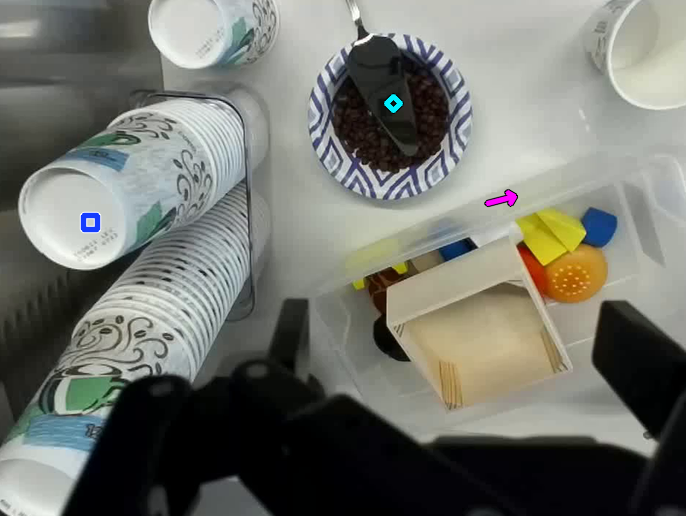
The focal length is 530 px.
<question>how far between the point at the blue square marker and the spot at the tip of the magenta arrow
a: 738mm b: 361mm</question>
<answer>b</answer>
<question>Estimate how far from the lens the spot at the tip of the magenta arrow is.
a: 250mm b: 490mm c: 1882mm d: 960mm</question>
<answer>b</answer>
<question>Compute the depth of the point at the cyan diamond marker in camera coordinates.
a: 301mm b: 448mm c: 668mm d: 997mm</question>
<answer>b</answer>
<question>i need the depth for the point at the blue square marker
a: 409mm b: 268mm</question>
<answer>b</answer>
